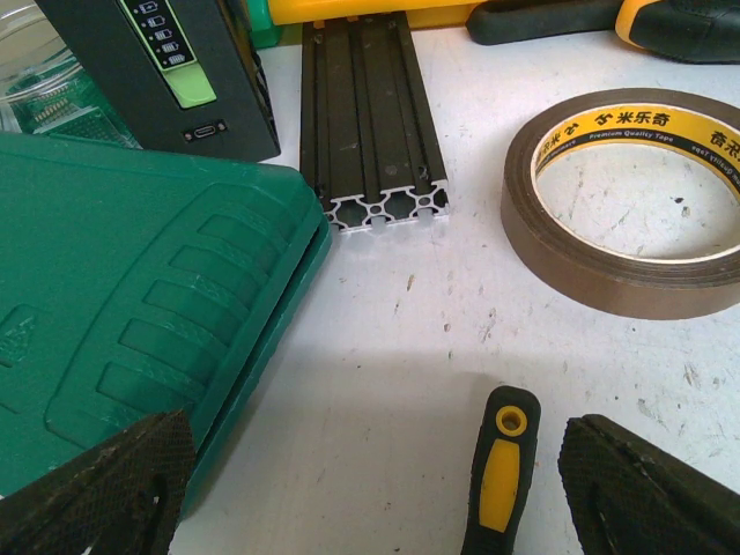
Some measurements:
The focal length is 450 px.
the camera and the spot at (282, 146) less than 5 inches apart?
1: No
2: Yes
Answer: 1
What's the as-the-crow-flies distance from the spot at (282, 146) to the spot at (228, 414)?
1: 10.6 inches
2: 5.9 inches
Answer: 2
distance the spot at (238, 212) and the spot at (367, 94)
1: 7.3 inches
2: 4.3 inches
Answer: 2
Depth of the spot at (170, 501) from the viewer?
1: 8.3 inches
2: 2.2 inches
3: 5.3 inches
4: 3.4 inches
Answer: 4
